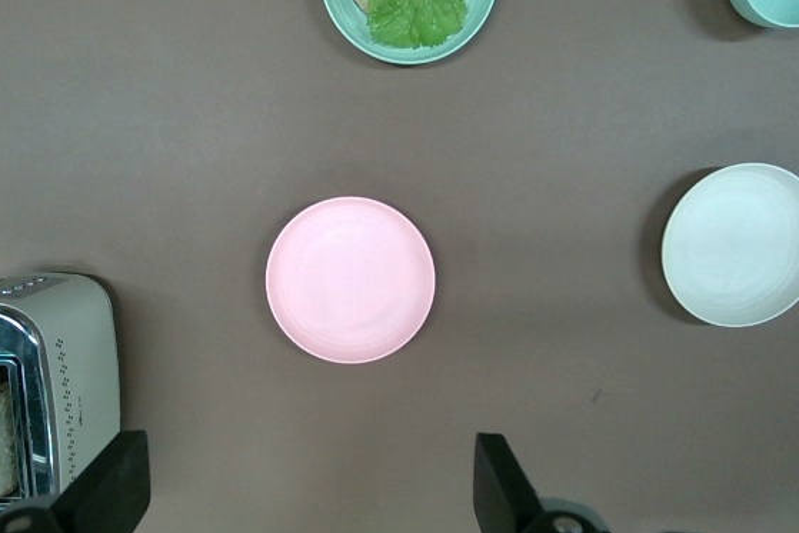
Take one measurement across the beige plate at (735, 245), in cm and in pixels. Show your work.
Actual size ~ 19.1 cm
Opposite edges: (729, 166), (729, 326)
Apparent size = 326 - 166 = 160 px
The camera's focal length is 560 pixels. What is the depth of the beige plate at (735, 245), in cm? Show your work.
Depth = focal length * actual size / apparent size = 560 * 19.1 / 160 = 66.8 cm
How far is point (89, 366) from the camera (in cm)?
59.7
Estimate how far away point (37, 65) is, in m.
0.63
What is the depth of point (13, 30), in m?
0.63
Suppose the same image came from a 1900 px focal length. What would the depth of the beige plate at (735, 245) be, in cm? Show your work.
Depth = focal length * actual size / apparent size = 1900 * 19.1 / 160 = 226.8 cm
